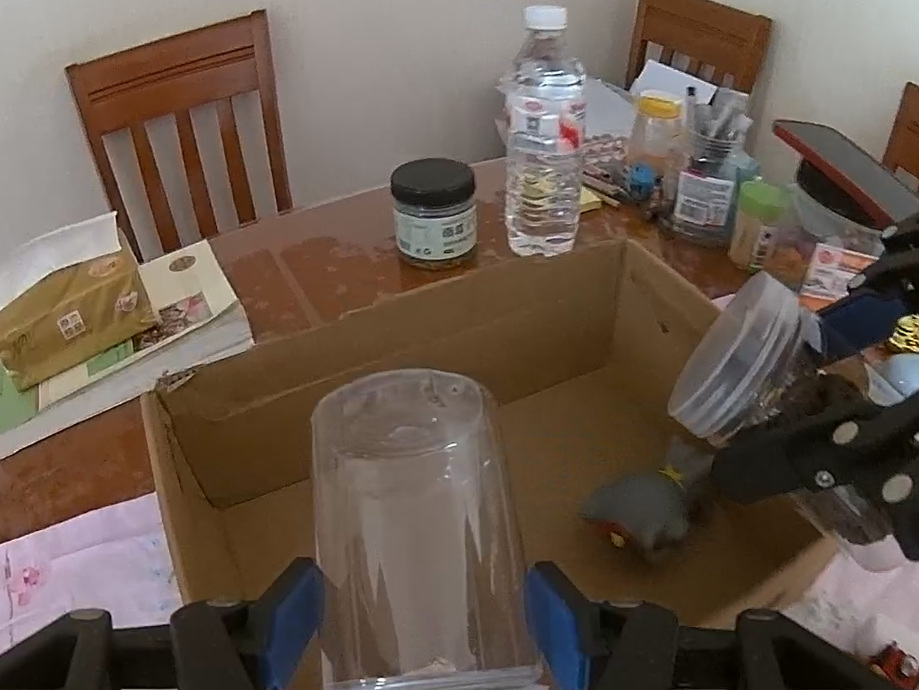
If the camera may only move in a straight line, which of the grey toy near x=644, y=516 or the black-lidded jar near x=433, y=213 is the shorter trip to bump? The grey toy.
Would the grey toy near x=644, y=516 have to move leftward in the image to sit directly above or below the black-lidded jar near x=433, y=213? Yes.
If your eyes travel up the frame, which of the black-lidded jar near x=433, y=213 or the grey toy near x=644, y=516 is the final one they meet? The black-lidded jar.
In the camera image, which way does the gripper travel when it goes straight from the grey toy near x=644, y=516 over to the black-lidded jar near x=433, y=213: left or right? Left.
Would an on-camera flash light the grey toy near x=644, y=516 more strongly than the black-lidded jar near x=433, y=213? Yes.
